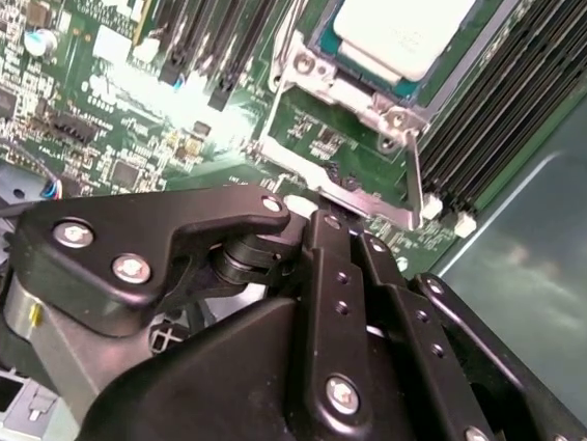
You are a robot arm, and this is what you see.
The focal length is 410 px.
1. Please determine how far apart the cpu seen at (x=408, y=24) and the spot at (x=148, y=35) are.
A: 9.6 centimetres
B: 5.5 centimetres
A
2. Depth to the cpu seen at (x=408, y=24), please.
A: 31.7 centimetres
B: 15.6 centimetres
B
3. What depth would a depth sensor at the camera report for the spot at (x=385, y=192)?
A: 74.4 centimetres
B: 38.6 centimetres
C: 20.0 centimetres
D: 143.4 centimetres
C
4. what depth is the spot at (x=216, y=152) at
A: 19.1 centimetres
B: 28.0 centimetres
A
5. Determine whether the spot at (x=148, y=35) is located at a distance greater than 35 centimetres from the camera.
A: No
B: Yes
A
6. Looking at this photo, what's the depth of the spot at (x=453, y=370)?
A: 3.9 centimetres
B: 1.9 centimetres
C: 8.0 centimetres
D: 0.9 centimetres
C
